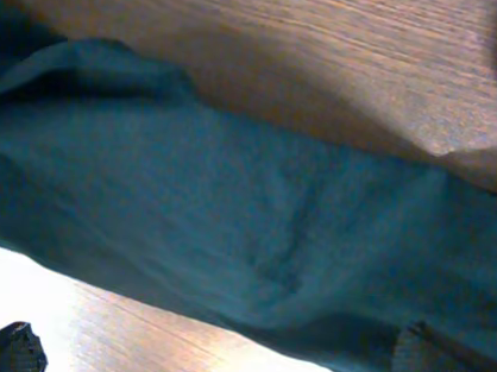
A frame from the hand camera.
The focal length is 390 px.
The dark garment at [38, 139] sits 0.251 m from the gripper's fingertips.
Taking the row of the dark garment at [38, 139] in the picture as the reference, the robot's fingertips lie below it.
